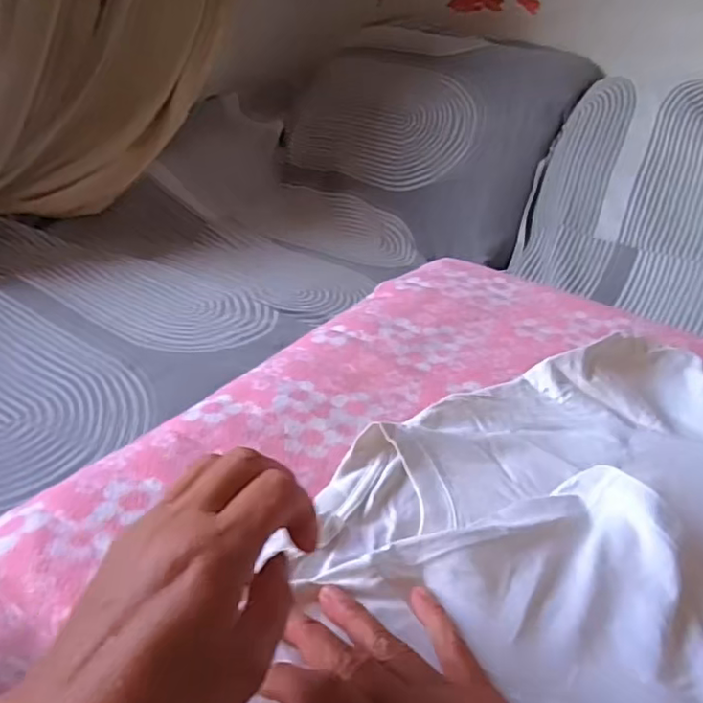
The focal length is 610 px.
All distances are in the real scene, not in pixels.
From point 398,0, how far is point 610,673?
85.75 inches

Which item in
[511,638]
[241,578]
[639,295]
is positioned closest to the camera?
[241,578]

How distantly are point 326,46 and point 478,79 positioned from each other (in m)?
0.531

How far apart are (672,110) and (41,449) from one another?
150.3 cm

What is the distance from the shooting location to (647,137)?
144.0 cm

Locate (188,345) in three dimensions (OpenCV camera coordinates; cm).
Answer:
(-27.1, -1.0, 102.0)

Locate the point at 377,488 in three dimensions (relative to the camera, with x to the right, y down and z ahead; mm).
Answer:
(18, 93, 416)

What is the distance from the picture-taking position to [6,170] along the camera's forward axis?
1317 millimetres

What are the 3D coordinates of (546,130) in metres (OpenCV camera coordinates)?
(0.514, -0.582, 1.621)

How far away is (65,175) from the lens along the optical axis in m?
1.470

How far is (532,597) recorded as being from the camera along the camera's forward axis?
344mm

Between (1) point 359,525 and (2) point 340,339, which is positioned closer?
(1) point 359,525

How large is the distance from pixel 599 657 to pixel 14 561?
0.322m

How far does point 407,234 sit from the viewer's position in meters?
1.625

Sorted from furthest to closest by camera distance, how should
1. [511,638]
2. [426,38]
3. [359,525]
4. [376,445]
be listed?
[426,38] → [376,445] → [359,525] → [511,638]

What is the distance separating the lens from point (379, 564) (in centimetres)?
35.1

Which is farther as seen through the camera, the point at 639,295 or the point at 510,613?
the point at 639,295

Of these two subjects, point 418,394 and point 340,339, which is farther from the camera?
point 340,339

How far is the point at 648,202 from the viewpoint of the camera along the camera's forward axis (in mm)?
1385

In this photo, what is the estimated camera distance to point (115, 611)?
0.217m

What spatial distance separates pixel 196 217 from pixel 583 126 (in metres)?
0.981

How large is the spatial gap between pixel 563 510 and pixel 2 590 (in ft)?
1.129

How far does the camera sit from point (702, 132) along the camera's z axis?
1397 mm
